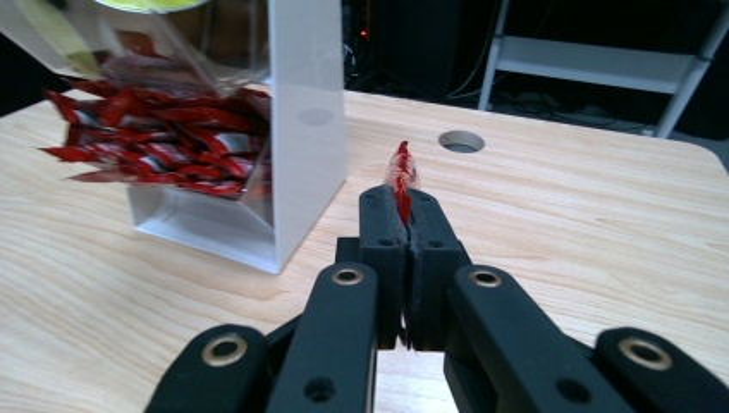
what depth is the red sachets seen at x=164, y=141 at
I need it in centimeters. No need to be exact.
Approximately 22 cm.

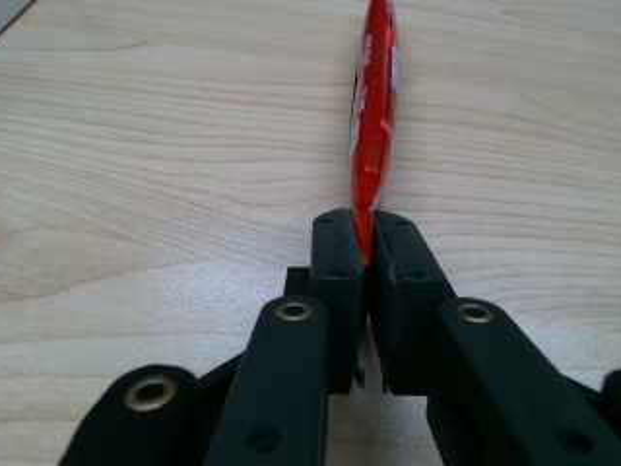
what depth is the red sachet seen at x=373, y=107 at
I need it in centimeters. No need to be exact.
Approximately 12 cm.

